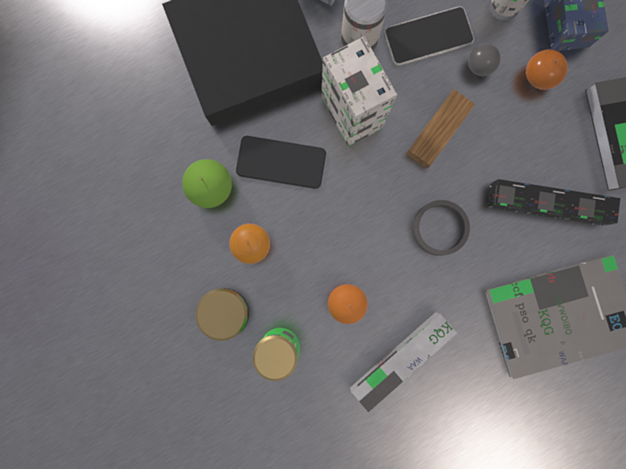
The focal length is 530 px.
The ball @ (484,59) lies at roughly 88 cm from the camera.
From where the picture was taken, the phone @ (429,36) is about 93 cm away.
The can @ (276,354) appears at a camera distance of 77 cm.
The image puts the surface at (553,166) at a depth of 92 cm.
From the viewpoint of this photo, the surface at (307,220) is 91 cm away.
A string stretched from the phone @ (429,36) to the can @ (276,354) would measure 60 cm.
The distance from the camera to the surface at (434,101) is 93 cm.
